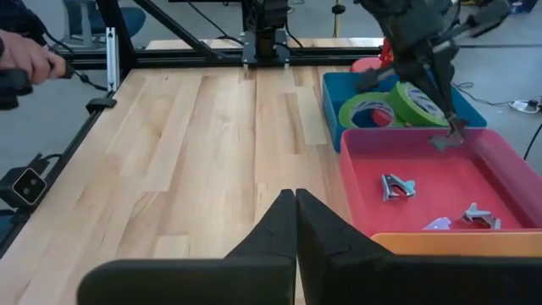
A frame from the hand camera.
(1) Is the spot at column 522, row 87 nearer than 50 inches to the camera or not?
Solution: no
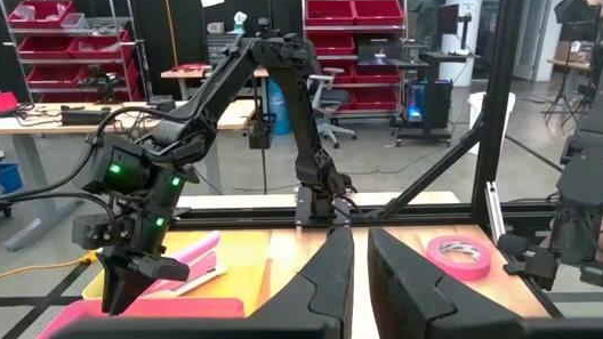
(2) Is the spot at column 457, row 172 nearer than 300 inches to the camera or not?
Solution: yes
